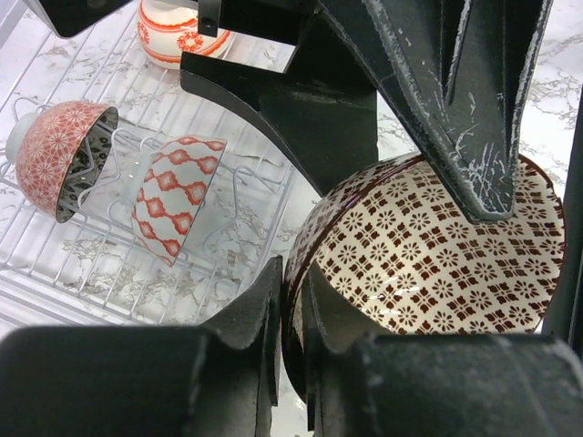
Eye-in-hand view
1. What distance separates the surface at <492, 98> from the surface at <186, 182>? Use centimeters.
approximately 20.1 centimeters
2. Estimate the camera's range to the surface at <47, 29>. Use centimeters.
approximately 46.7 centimeters
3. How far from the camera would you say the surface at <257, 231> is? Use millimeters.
approximately 370 millimeters
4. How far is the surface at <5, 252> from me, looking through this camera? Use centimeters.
approximately 38.6 centimeters
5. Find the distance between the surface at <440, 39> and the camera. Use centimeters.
approximately 9.5 centimeters
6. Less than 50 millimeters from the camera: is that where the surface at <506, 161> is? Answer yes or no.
no
